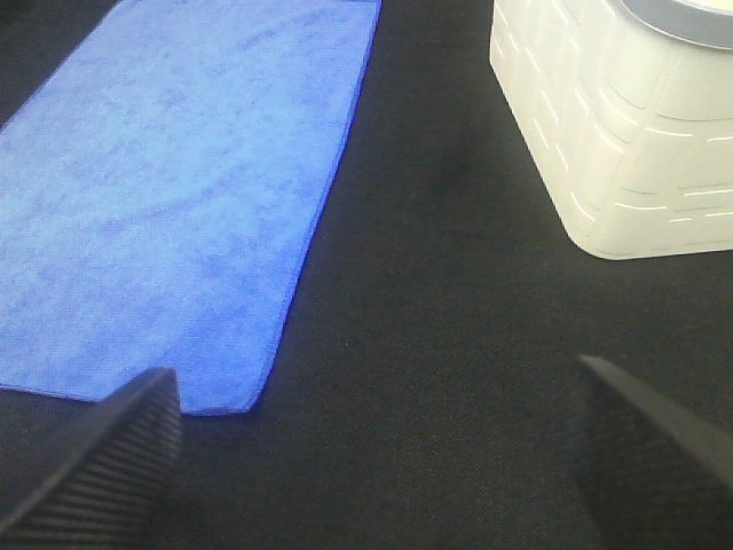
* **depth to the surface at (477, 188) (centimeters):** 49
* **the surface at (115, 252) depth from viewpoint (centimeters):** 44
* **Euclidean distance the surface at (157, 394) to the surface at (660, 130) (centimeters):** 33
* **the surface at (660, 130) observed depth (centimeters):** 34
